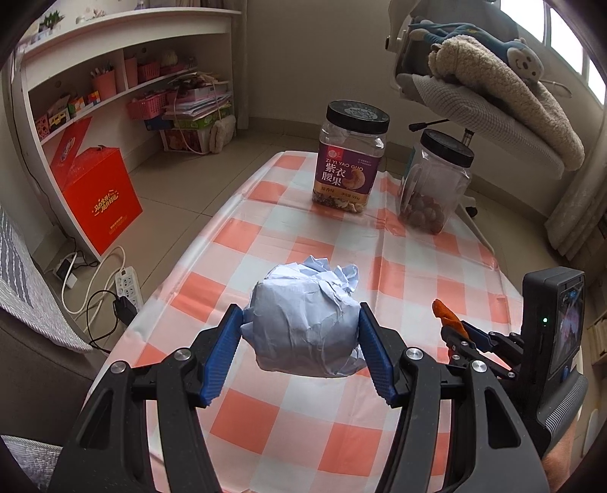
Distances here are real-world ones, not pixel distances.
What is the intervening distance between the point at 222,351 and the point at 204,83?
1157mm

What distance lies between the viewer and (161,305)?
253 mm

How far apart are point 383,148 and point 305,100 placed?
38.76 inches

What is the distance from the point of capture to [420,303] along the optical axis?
0.278m

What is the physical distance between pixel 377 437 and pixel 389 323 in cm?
13.7

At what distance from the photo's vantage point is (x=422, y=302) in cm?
27.9

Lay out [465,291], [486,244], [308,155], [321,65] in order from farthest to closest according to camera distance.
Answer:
1. [321,65]
2. [486,244]
3. [308,155]
4. [465,291]

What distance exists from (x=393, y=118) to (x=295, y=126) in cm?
53.2

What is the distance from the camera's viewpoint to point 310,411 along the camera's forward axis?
7.58 inches

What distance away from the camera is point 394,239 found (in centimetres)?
34.7

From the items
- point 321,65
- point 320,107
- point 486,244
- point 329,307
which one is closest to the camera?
point 329,307

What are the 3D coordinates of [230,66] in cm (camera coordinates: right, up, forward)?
(-34.8, 94.5, 88.3)

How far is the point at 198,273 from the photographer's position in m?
0.290

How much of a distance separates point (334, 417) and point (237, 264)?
0.729ft

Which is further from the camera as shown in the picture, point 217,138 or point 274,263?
point 217,138

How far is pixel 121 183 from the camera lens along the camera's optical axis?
0.618 metres

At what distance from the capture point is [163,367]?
0.210 feet

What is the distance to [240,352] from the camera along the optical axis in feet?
0.752

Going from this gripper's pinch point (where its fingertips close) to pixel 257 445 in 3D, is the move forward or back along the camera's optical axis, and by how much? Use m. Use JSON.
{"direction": "forward", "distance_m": 0.035}

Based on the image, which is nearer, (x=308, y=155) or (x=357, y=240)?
(x=357, y=240)

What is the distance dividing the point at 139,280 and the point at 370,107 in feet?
2.334

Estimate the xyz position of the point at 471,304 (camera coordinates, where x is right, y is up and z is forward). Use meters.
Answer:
(0.261, -0.081, 0.277)

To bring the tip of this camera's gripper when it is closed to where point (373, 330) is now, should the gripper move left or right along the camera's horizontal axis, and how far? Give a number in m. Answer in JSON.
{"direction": "right", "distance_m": 0.032}

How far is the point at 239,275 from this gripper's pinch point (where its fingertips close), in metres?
0.180

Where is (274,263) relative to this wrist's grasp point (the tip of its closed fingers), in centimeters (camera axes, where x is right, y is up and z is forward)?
(-3.3, 1.8, 17.9)

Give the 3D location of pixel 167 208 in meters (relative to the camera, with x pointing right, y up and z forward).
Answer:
(-0.500, 0.164, 0.781)

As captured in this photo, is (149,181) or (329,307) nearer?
(329,307)
